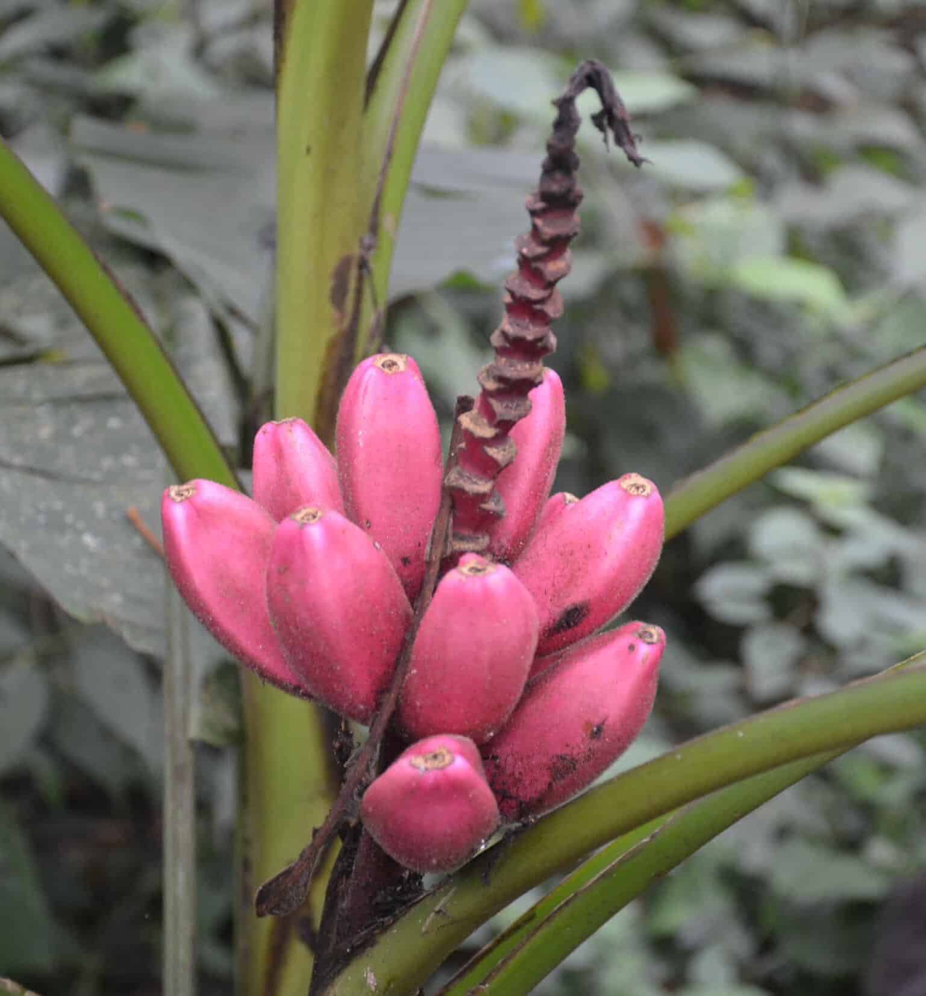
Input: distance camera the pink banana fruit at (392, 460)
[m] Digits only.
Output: 0.464
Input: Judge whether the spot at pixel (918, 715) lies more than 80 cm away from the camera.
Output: no
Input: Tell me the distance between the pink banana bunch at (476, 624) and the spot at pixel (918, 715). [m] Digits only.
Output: 0.110
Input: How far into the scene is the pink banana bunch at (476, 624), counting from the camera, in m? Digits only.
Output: 0.425
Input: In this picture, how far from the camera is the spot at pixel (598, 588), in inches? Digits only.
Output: 18.3
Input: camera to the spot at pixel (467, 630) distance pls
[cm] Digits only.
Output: 42.6
